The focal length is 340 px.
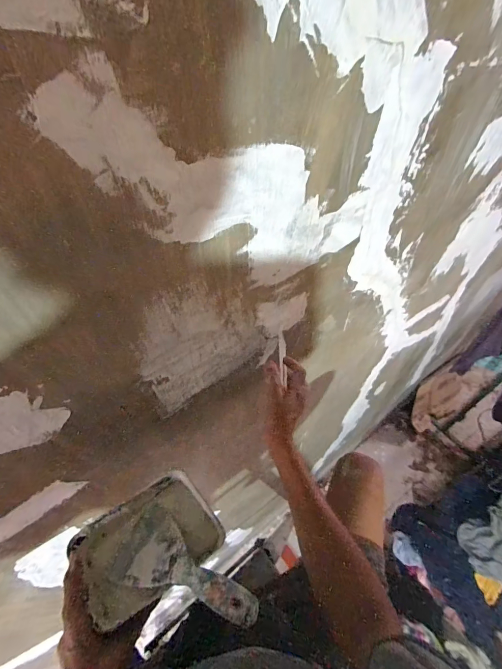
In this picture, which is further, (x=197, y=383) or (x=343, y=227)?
(x=197, y=383)

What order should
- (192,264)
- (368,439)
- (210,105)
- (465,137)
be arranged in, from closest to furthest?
1. (210,105)
2. (192,264)
3. (465,137)
4. (368,439)

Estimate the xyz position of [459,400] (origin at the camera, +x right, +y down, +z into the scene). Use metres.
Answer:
(1.461, 0.466, 2.414)

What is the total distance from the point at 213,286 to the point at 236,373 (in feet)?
0.750

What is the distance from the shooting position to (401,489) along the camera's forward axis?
7.557 feet

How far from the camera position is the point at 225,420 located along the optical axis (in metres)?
0.684

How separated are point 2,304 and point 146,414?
28.3 cm

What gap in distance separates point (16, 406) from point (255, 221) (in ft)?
1.020

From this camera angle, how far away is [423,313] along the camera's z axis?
1.089 meters

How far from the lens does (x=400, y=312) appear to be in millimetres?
926

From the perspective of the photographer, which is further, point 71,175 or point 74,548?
point 74,548

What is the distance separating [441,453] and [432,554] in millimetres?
1141

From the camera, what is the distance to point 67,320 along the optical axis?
0.316 meters

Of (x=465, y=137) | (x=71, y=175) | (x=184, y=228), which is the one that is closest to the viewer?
(x=71, y=175)

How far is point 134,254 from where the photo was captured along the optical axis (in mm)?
307

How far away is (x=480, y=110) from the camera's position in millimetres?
485

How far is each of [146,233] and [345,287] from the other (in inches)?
16.08

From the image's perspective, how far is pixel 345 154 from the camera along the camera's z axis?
1.253 feet

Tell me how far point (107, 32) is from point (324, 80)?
18.8 cm

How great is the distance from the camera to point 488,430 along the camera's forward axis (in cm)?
229.2

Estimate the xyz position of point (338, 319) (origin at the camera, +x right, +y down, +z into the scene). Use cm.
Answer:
(18.0, -3.0, 70.4)

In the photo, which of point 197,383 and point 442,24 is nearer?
point 442,24

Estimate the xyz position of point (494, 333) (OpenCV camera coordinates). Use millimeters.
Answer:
(1280, -4, 1809)
